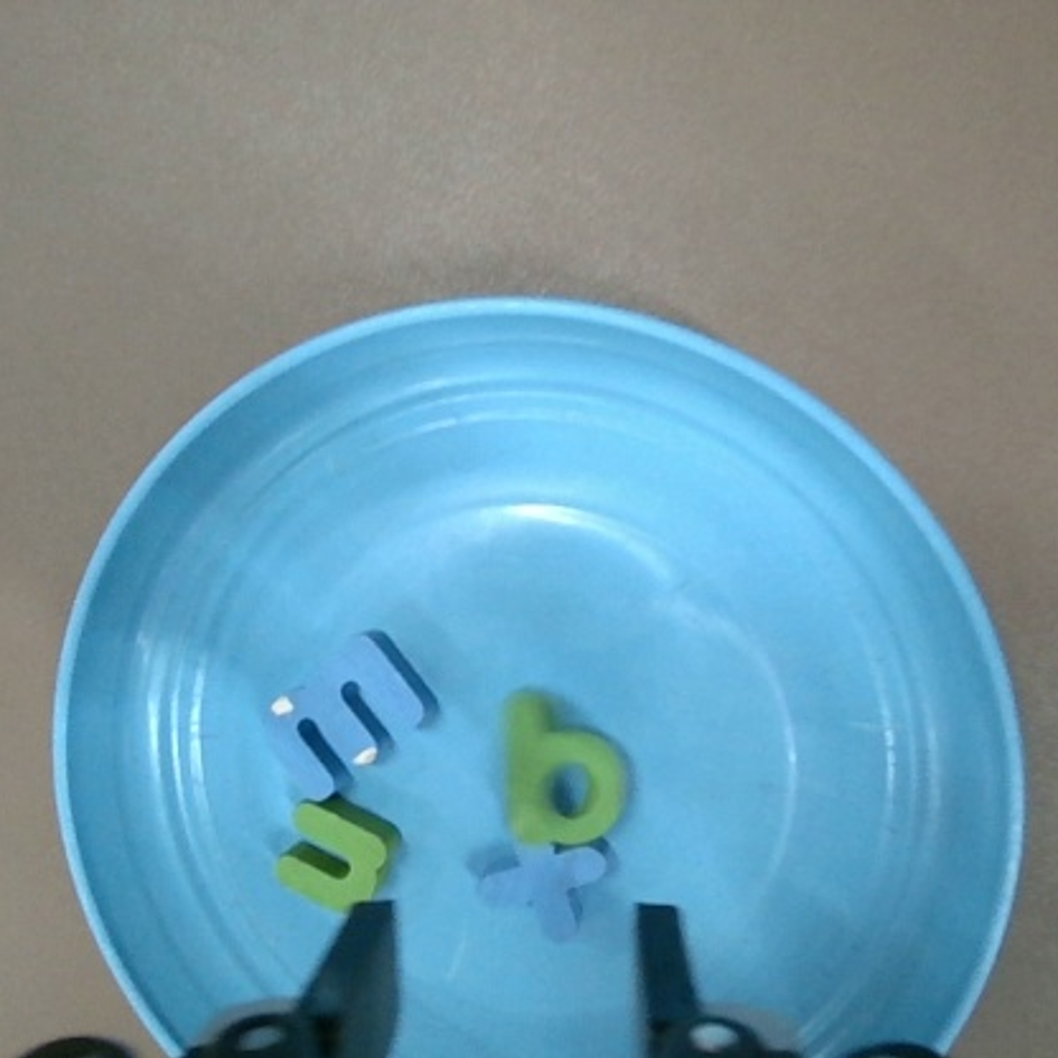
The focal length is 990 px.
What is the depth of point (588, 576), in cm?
20.6
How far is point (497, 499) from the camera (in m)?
0.205
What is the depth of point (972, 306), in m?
0.195
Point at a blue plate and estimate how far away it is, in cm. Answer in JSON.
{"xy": [578, 502], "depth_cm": 20.3}
